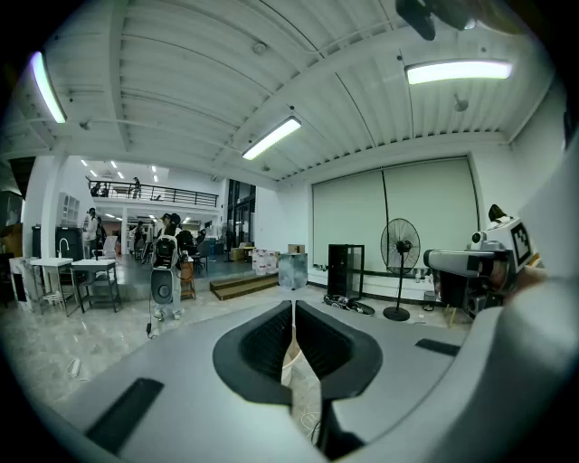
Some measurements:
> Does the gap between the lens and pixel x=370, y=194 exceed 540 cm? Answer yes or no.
no
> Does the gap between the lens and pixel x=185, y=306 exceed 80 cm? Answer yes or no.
yes
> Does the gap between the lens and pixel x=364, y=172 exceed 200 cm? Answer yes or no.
yes
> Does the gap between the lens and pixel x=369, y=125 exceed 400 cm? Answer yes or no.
no
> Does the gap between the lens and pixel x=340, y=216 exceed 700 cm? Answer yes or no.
no
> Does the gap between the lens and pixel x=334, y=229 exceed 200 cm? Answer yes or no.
yes
